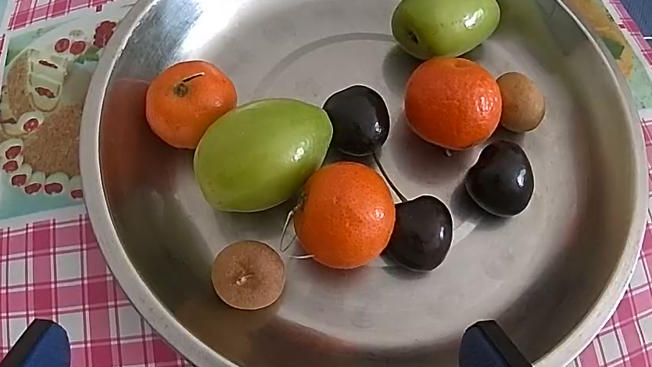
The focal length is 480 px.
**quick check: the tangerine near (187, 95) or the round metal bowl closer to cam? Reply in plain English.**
Checking the tangerine near (187, 95) against the round metal bowl, the one with less depth is the tangerine.

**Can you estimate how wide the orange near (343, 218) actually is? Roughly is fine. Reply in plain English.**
The orange near (343, 218) has a width of 33 millimetres.

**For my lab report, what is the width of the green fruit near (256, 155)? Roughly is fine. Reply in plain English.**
The estimated width of the green fruit near (256, 155) is 53 millimetres.

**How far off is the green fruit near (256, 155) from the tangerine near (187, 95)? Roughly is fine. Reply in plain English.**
Taking depth into account, the tangerine near (187, 95) and the green fruit near (256, 155) are 40 millimetres apart.

